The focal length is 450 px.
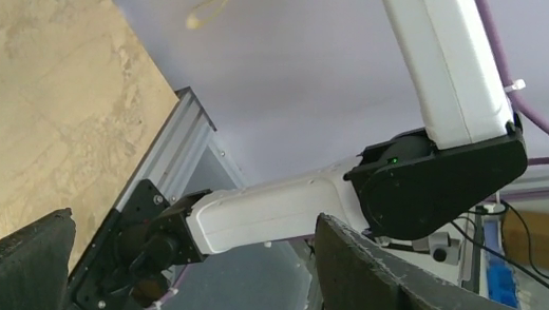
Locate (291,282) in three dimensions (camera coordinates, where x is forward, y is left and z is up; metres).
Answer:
(0.986, -0.034, -0.272)

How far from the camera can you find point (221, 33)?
67.3 centimetres

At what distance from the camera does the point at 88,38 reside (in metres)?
0.59

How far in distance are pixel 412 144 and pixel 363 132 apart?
364 millimetres

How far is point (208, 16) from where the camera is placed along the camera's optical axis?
2.143ft

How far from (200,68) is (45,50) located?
0.26m

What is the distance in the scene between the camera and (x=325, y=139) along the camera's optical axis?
77.2cm

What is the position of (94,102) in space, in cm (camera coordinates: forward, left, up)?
(58.5, 24.3, 7.0)

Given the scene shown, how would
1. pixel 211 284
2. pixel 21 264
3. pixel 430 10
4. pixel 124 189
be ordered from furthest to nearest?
pixel 211 284 > pixel 124 189 > pixel 430 10 > pixel 21 264

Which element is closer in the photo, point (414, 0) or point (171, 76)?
point (414, 0)

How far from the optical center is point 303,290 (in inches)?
40.43

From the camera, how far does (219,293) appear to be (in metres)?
0.75

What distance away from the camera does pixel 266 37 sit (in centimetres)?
66.0

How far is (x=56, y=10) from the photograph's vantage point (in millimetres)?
552

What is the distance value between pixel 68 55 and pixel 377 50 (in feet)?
1.35

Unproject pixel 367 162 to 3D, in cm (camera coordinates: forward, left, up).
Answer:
(39.8, -7.8, -0.7)

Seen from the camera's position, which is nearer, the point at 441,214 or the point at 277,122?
the point at 441,214

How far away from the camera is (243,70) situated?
2.334 ft

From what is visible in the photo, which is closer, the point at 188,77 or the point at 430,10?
the point at 430,10

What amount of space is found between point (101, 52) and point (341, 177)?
399 mm

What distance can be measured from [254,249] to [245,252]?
0.04m

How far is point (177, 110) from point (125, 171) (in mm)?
160

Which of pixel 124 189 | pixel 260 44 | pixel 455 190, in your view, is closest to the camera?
pixel 455 190
